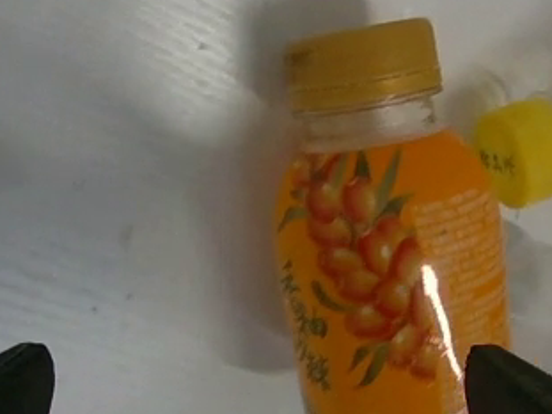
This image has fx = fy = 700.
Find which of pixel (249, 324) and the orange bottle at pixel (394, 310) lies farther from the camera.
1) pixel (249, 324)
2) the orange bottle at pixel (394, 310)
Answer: 1) pixel (249, 324)
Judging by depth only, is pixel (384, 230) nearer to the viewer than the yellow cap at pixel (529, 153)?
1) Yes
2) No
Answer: 1) Yes
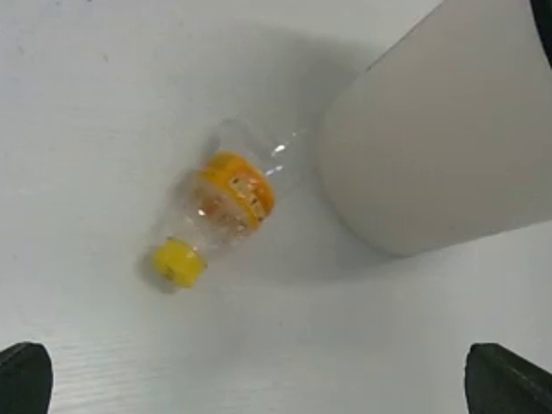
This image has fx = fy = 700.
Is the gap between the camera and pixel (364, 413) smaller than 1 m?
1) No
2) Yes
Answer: 2) Yes
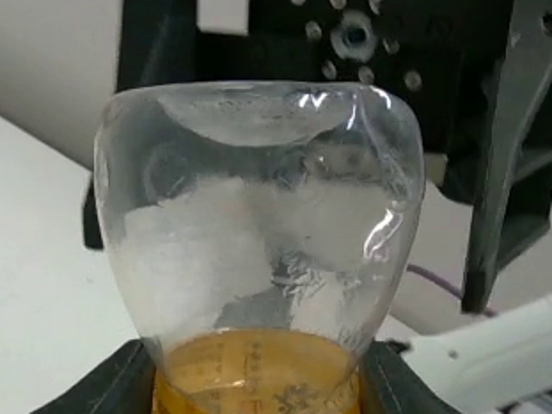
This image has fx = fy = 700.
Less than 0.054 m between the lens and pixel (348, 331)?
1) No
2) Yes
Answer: 1) No
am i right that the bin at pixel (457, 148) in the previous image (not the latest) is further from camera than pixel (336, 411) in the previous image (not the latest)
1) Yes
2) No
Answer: 2) No
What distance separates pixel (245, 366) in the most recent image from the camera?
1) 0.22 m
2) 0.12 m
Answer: 2) 0.12 m
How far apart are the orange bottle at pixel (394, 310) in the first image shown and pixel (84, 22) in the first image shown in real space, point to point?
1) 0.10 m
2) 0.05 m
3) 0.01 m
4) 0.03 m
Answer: 1) 0.10 m
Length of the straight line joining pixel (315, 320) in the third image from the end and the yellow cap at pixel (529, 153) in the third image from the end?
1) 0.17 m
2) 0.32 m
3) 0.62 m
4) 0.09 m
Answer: 4) 0.09 m
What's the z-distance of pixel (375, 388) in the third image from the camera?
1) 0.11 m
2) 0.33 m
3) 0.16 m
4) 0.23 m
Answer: 1) 0.11 m
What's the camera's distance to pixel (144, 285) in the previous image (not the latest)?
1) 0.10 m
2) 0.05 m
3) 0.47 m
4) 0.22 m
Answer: 3) 0.47 m
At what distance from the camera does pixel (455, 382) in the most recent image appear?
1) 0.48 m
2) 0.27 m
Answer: 1) 0.48 m
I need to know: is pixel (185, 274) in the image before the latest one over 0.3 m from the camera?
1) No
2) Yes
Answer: 2) Yes
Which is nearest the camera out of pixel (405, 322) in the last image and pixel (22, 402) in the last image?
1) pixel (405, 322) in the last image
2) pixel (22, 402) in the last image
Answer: 2) pixel (22, 402) in the last image
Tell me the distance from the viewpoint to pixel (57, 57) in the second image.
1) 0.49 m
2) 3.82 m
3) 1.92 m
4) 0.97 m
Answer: 1) 0.49 m
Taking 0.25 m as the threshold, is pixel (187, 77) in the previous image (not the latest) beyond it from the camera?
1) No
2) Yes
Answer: 2) Yes
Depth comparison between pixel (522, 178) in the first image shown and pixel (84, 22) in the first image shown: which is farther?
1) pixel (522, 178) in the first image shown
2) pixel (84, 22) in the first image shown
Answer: 1) pixel (522, 178) in the first image shown
